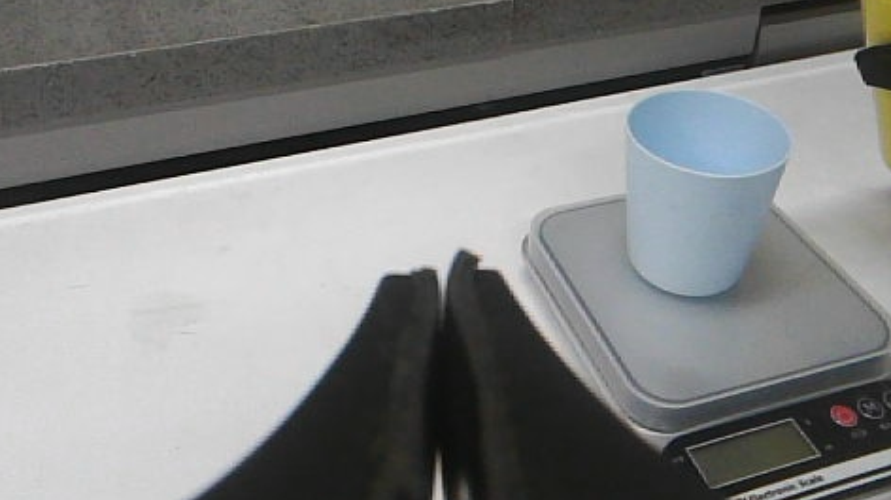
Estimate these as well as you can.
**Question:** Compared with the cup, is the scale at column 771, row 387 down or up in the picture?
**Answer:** down

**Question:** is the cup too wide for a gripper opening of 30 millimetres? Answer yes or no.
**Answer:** yes

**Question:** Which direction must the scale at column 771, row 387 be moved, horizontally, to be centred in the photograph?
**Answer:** left

